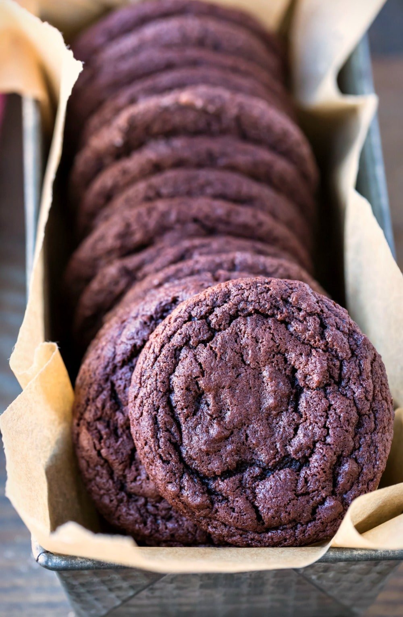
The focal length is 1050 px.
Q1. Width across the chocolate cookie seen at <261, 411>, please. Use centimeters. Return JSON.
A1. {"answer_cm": 7.4}

